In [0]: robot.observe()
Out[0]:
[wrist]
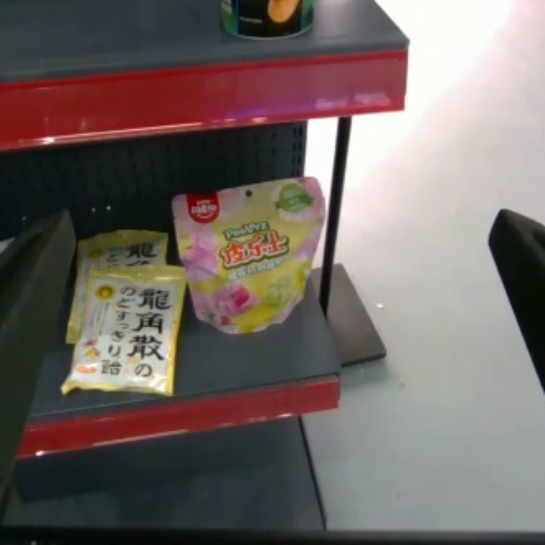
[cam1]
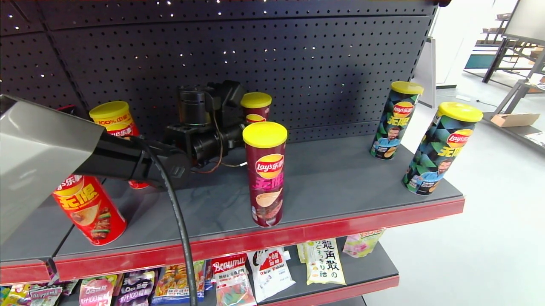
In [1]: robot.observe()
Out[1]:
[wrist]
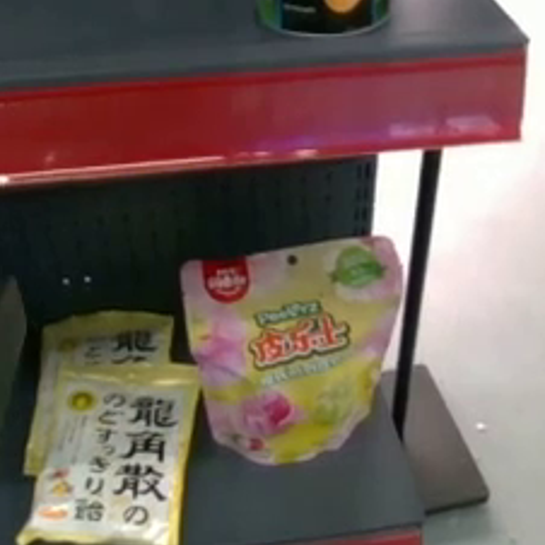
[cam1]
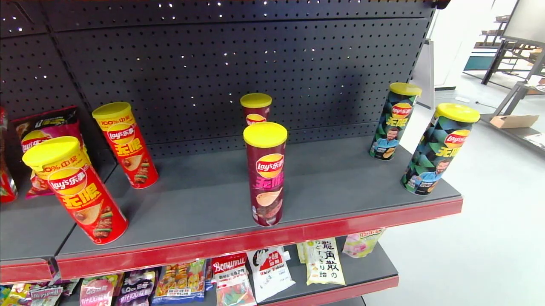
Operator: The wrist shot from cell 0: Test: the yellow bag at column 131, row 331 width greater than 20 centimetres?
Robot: no
